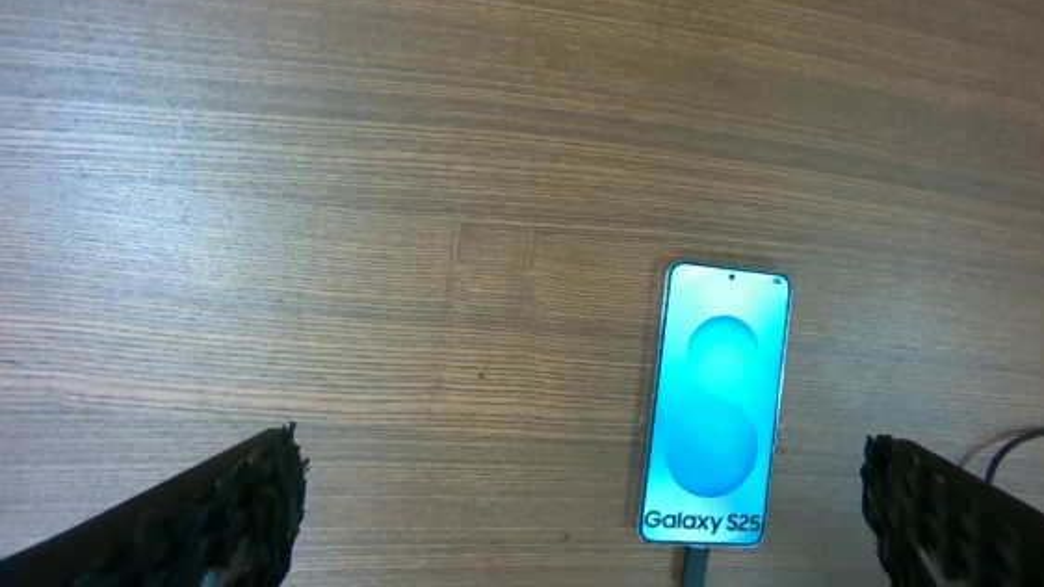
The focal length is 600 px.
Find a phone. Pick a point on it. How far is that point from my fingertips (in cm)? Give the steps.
Where the fingertips would meet: pixel (589, 467), depth ≈ 9.5 cm
Phone: pixel (729, 305), depth ≈ 31.7 cm
Ahead = object depth − fingertip depth = 31.7 − 9.5 = 22.2 cm
Right of the fingertips ≈ 7.1 cm
Down from the fingertips ≈ -0.7 cm
Distance = √(ahead² + right² + down²) = √(22.2² + 7.1² + (-0.7)²) = 23.3 cm
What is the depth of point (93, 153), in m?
0.266
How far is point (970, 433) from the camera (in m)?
0.356
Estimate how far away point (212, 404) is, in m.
0.274
